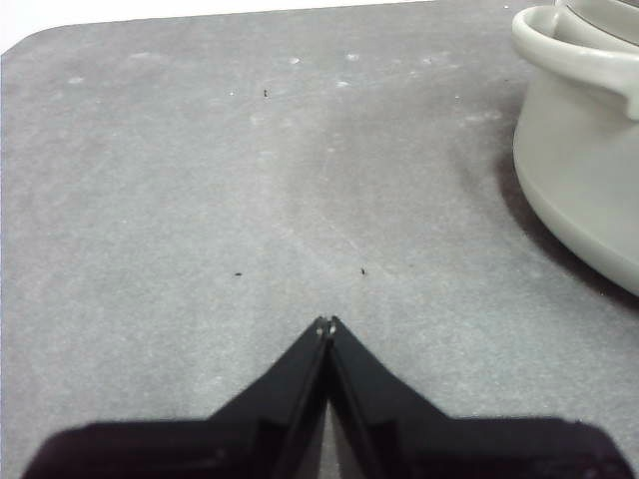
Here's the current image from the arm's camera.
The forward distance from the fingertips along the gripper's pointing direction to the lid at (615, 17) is 3.5 in.
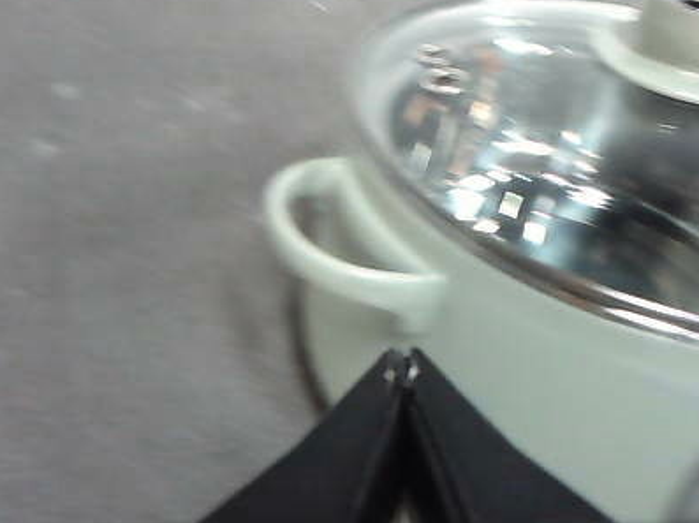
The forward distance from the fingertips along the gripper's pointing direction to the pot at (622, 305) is 3.3 in.
